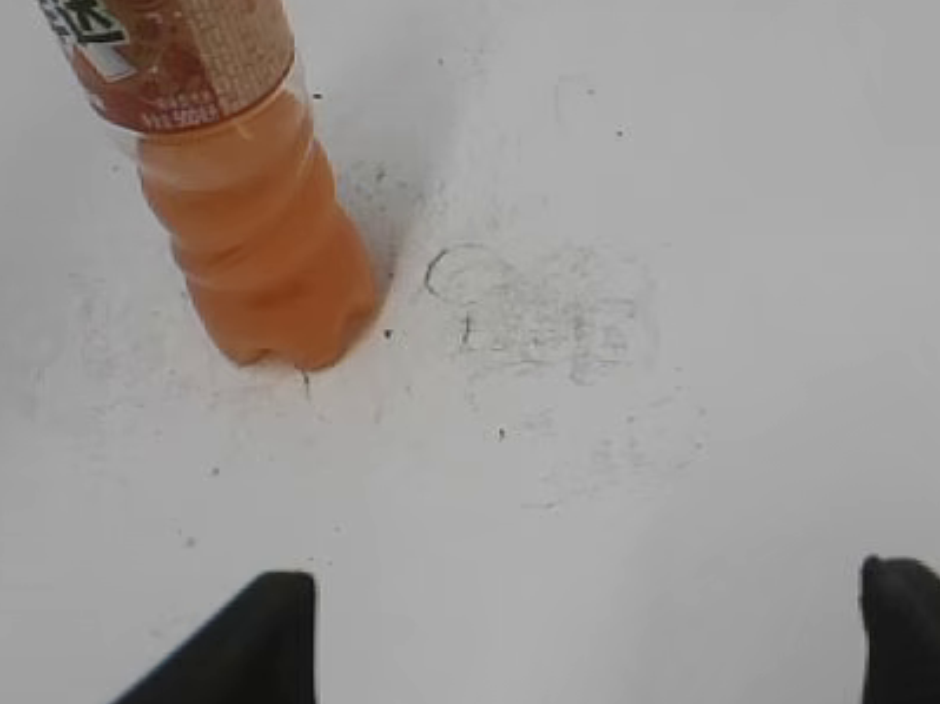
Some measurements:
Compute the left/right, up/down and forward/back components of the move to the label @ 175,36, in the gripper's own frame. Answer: Left by 9.5 centimeters, up by 4.1 centimeters, forward by 19.4 centimeters
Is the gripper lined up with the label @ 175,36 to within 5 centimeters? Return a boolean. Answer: False
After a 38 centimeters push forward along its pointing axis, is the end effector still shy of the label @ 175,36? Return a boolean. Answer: False
